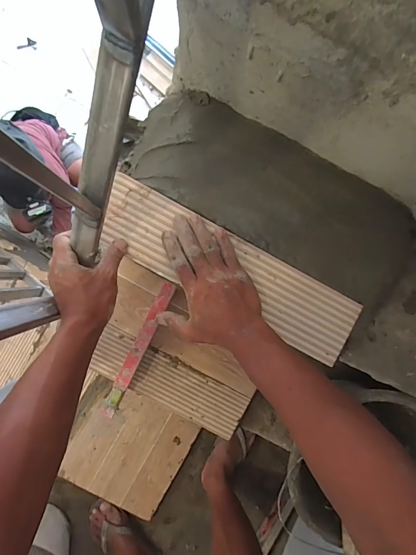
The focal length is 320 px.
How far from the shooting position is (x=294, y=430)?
12.64 inches

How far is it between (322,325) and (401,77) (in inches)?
12.13

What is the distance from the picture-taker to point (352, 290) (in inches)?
19.05

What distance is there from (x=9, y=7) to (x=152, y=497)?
278.4cm

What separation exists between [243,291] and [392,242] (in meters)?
0.251

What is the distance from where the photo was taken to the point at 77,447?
92.3 cm

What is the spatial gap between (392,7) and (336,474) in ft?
1.291

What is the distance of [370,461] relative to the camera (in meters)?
0.268

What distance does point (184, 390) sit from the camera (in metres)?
0.700

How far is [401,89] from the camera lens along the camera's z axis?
29.2cm

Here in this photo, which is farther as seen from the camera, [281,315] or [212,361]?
[212,361]

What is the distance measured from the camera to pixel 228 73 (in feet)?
1.290

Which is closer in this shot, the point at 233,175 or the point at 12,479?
the point at 12,479

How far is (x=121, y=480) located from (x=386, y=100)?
106.8 cm

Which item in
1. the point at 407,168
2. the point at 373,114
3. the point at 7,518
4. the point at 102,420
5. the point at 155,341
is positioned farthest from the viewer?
the point at 102,420

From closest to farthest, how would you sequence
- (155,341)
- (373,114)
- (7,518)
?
(7,518), (373,114), (155,341)

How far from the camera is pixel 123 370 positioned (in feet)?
2.059

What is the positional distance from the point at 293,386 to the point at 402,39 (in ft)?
1.071

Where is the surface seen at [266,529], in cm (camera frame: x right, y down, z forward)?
(17.3, 74.8, 96.6)

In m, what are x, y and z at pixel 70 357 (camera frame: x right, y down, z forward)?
(-0.143, 0.083, 0.336)

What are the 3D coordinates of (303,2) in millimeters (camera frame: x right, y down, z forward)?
(79, -229, 271)

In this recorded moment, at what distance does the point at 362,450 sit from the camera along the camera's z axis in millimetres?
275
